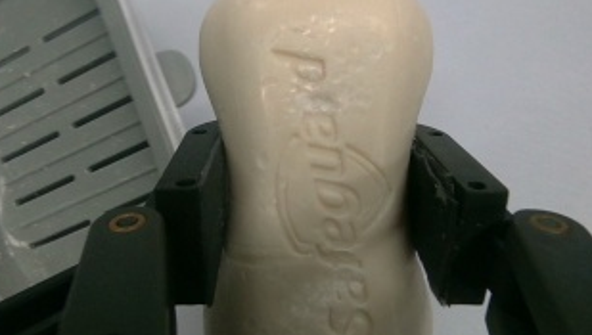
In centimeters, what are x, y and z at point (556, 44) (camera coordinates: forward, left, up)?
(19.7, -12.3, 5.8)

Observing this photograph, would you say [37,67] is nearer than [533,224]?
No

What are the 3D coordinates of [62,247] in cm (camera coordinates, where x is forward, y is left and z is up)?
(14.9, 8.5, -2.9)

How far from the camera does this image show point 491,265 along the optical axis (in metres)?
0.078

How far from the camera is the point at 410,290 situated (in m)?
0.089

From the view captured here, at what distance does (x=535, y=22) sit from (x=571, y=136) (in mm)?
57

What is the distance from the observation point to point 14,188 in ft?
0.482

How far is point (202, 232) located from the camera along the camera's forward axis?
0.076m

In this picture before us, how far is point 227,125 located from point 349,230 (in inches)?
1.30

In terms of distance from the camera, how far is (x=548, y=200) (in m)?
0.190

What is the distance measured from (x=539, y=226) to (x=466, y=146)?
12.2 centimetres

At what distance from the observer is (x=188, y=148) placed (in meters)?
0.090

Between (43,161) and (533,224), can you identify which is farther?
(43,161)

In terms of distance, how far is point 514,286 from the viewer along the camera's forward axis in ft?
0.232

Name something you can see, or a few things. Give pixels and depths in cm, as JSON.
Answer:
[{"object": "soap bar", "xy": [317, 173], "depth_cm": 8.2}, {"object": "soap dish", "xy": [25, 127], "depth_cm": 14.5}]

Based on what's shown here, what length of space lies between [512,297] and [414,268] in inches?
0.93

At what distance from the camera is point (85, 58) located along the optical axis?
0.144 m

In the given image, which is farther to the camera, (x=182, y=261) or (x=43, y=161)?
(x=43, y=161)
